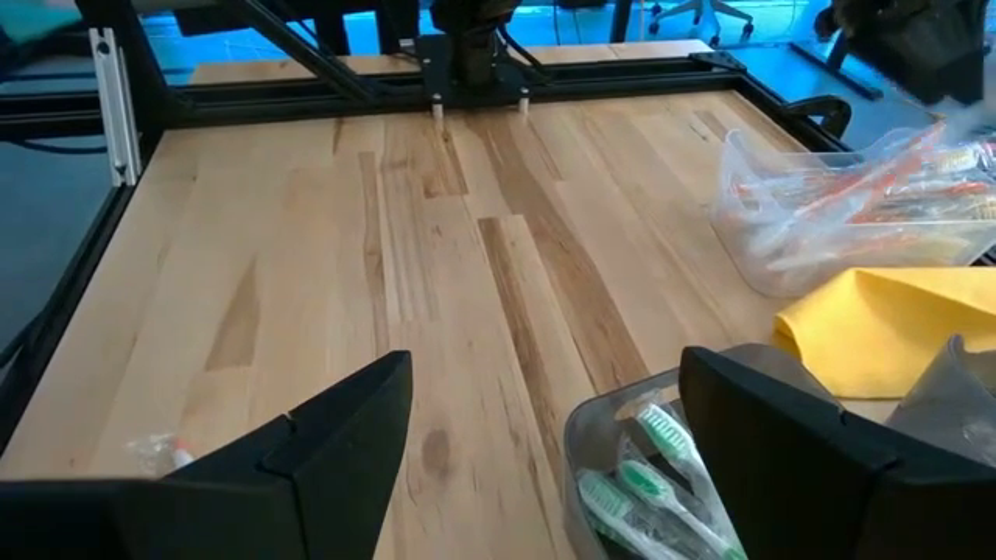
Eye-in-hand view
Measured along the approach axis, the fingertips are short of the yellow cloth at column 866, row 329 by 9.3 inches.
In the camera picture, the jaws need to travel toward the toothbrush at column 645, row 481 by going down.
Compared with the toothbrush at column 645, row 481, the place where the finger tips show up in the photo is higher.
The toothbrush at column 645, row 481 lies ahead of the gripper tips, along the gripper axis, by 4.0 inches.
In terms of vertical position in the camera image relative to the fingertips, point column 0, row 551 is further down.
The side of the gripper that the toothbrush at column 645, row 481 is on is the right.
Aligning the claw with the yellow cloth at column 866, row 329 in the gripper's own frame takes 9.9 inches to the right and 4.2 inches down.
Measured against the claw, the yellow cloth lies right.
